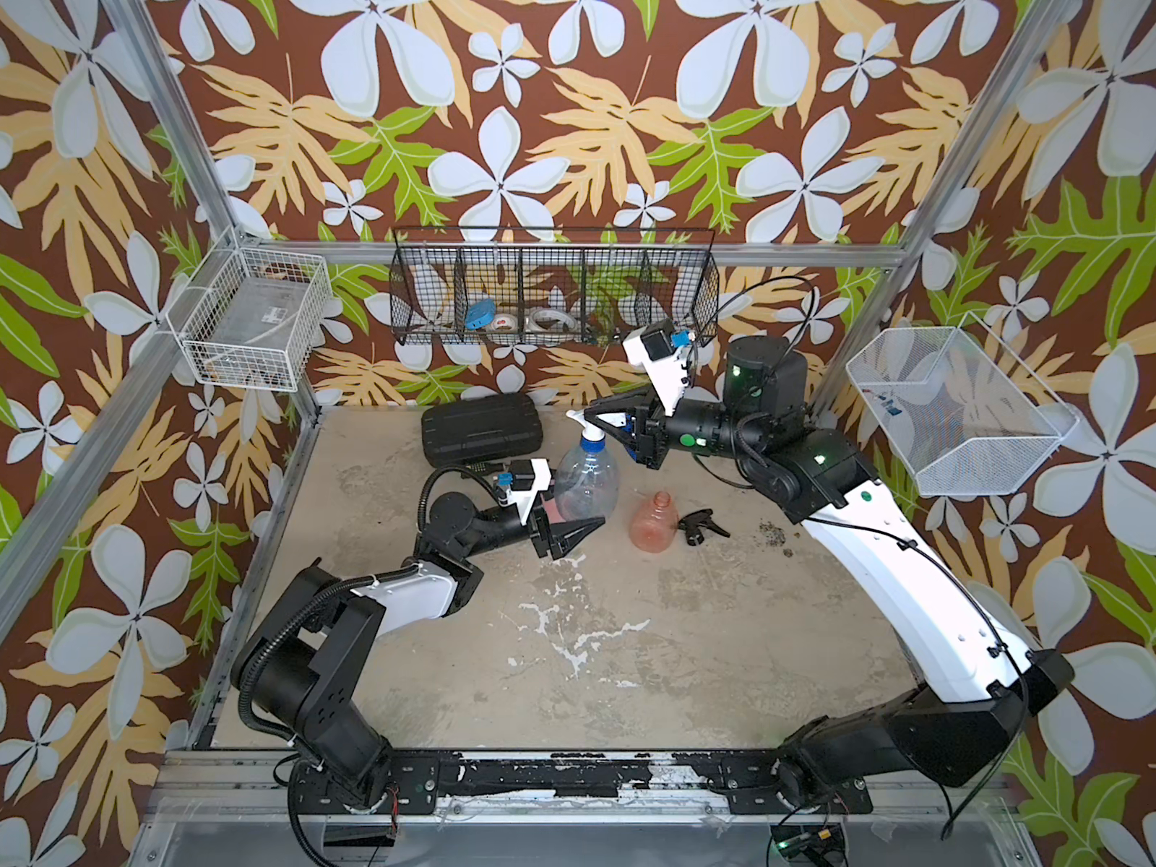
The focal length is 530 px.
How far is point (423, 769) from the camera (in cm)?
77.0
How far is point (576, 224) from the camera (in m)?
0.922
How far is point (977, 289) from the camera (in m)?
0.813
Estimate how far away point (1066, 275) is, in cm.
67.5
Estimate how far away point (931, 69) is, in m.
0.757
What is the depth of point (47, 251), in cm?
58.4
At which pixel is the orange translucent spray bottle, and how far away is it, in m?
(653, 524), 1.021 m
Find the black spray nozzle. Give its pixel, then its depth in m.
(695, 523), 1.028 m
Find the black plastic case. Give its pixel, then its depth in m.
(485, 430), 1.107 m
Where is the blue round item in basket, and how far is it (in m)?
(480, 314), 0.959 m
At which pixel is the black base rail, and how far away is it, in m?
(407, 787), 0.749 m
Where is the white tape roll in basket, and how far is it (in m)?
(544, 319), 0.996 m
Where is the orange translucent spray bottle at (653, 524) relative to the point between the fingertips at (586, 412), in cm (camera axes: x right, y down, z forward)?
16.6, 17.9, 39.4
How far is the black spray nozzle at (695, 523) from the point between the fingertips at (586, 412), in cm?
50.5
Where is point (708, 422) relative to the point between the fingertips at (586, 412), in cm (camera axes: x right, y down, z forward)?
11.8, 1.8, -8.3
